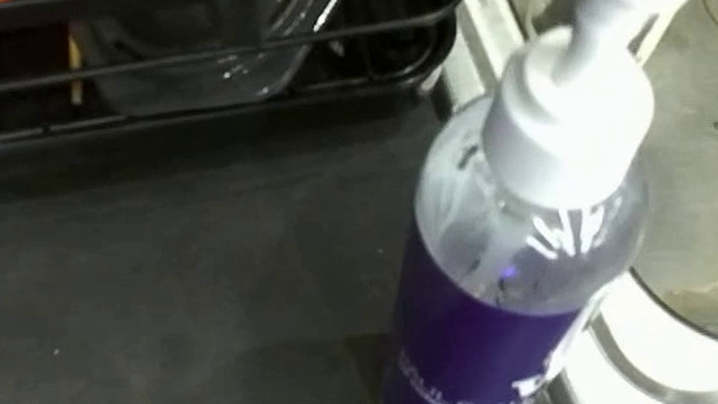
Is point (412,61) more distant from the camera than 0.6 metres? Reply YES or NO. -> NO.
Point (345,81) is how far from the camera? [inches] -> 14.8 inches or so.
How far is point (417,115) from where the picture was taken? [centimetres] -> Point (417,115) sits about 39.1 centimetres away.
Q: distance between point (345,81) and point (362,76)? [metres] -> Approximately 0.010 metres.
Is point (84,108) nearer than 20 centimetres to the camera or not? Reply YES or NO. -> NO.
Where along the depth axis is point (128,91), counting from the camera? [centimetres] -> 36.6 centimetres from the camera.
